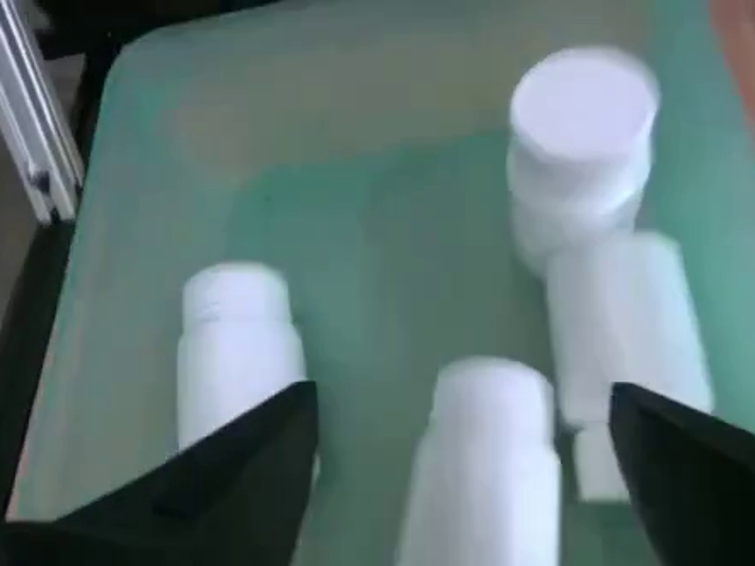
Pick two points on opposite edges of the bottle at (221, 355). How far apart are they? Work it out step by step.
Real size ≈ 4.1 cm
Edges: (178, 355), (302, 355)
Size in the image = 302 - 178 = 124 px
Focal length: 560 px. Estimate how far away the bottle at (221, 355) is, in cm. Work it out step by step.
Depth = focal length · real size / size in the image = 560 · 4.1 / 124 = 18.5 cm
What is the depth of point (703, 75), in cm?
22.1
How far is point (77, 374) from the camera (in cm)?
22.3
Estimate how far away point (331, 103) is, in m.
0.25
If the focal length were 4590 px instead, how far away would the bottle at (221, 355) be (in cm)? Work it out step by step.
Depth = focal length · real size / size in the image = 4590 · 4.1 / 124 = 151.8 cm
